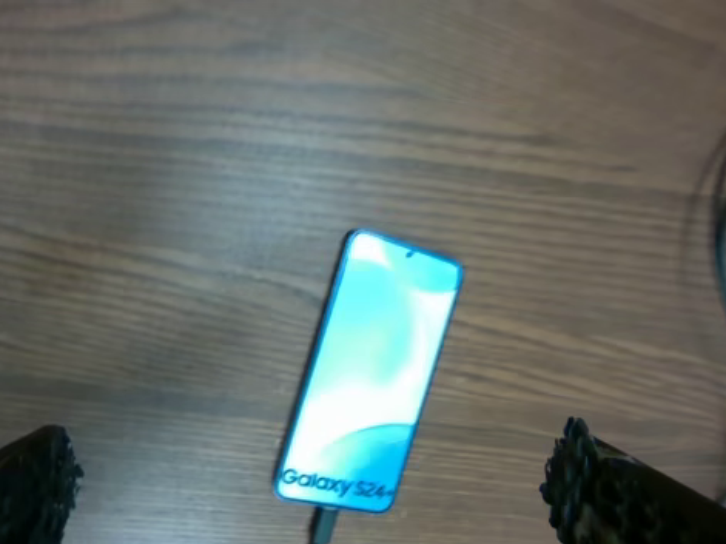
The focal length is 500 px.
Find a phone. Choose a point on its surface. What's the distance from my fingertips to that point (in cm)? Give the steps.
Where the fingertips would meet: pixel (316, 455), depth ≈ 9.5 cm
Phone: pixel (398, 282), depth ≈ 28.7 cm
Forward = object depth - fingertip depth = 28.7 - 9.5 = 19.2 cm
Right of the fingertips ≈ 4.5 cm
Down from the fingertips ≈ -3.1 cm
Straight-line distance = √(forward² + right² + down²) = √(19.2² + 4.5² + (-3.1)²) = 20.0 cm
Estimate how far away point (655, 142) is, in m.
0.345
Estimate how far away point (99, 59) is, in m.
0.238
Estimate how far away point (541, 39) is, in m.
0.311
